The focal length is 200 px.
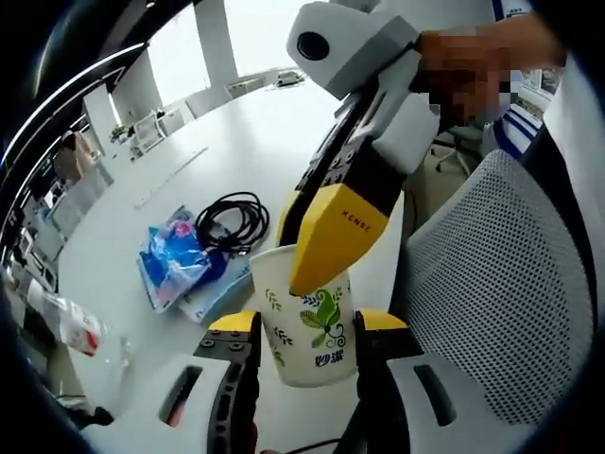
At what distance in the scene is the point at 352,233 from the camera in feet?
0.238

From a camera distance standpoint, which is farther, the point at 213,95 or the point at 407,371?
the point at 213,95

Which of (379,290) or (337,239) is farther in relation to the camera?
(379,290)

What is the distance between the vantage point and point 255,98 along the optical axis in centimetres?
104.2

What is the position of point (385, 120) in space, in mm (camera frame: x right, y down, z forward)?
(30, -41, 66)

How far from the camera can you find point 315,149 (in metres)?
0.418

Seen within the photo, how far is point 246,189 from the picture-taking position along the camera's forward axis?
0.350 meters

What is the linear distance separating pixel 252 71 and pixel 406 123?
3.139 metres

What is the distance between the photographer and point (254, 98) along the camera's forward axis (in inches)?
41.75

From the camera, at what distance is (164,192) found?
1.327 feet

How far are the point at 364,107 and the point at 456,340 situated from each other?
0.183 metres

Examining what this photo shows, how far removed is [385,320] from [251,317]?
7.2 centimetres

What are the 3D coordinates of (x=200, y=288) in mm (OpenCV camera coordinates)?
(-132, 77, 212)

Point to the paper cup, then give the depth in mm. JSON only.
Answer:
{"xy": [304, 312], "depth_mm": 93}

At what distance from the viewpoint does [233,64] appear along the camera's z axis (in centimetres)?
206.1

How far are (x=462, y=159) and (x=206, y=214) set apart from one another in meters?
2.310

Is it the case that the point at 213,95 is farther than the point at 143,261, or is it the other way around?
the point at 213,95

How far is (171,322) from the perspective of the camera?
0.615ft
